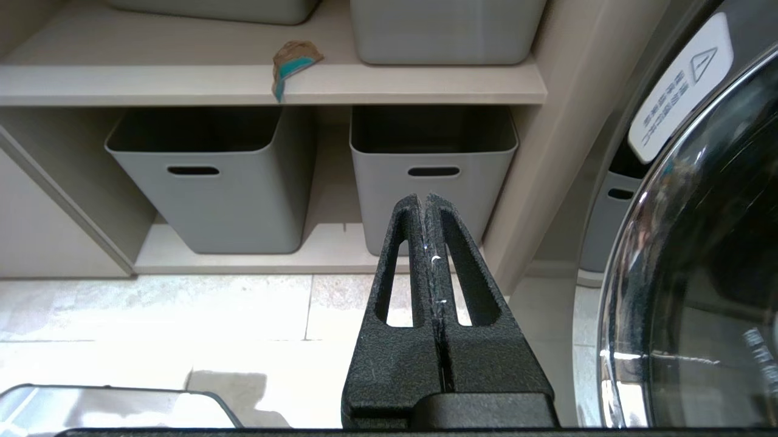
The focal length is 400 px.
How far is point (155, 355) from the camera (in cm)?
73.0
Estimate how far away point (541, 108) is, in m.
0.52
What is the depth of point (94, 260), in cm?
75.5
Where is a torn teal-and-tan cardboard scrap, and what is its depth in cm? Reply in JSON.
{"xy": [298, 55], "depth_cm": 50.6}
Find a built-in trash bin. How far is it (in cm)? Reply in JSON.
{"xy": [454, 135], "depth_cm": 86.2}
